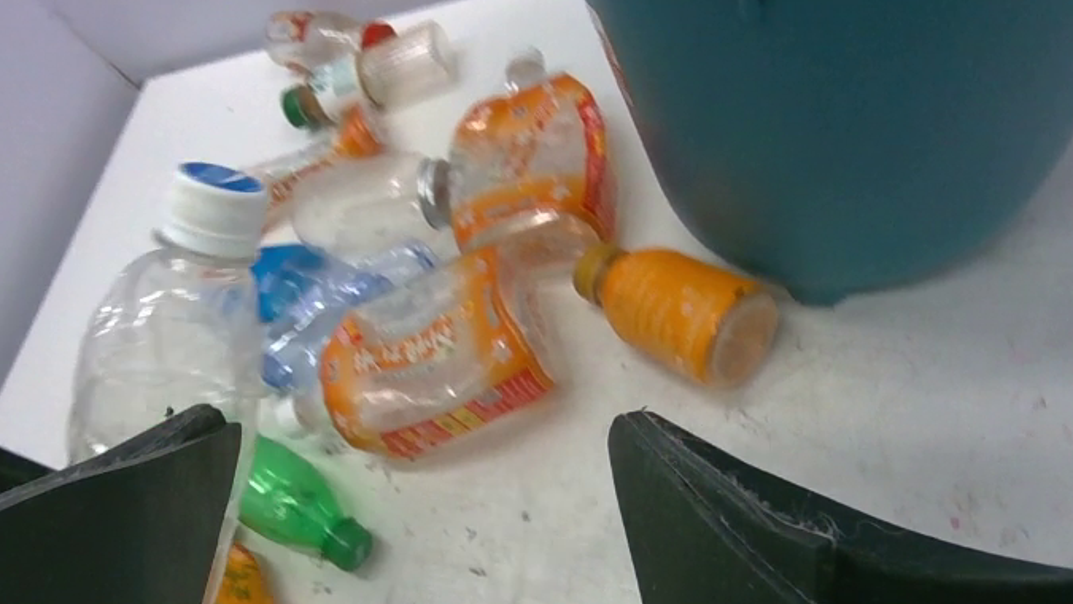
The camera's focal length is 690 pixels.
**Mirror the photo across its vertical centre line. From the green bottle @ (296, 517), which way is the small orange juice bottle @ (689, 312) now, left or right? Format: JSON**
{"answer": "left"}

**Suppose someone mistakenly exchanged the positions of the small orange juice bottle @ (689, 312) and the green bottle @ (296, 517). Would the small orange juice bottle @ (689, 312) end up on the right or left of the green bottle @ (296, 517) from this camera's view? Format: JSON**
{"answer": "left"}

